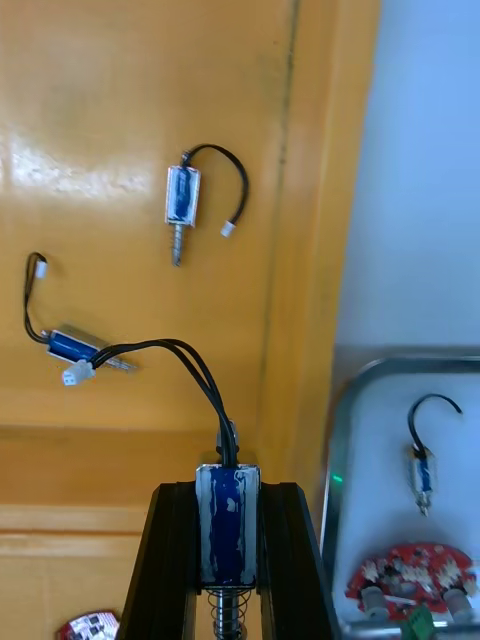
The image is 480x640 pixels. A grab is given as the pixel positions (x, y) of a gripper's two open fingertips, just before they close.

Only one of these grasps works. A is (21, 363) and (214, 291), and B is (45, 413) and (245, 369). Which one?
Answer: B

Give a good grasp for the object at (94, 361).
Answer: [[98, 330], [112, 376]]

